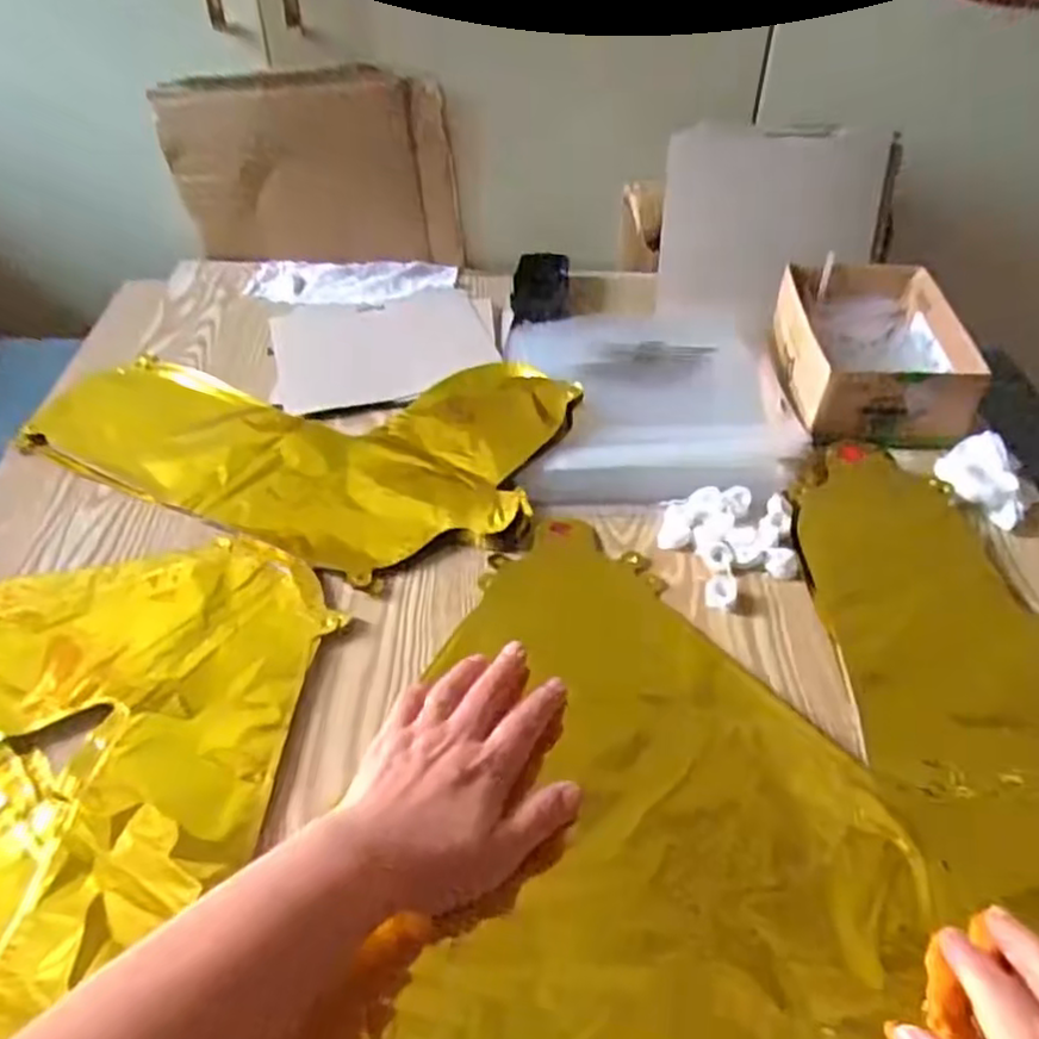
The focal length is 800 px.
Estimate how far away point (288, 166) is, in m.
0.807
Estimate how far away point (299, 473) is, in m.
0.619
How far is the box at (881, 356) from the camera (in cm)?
70.5
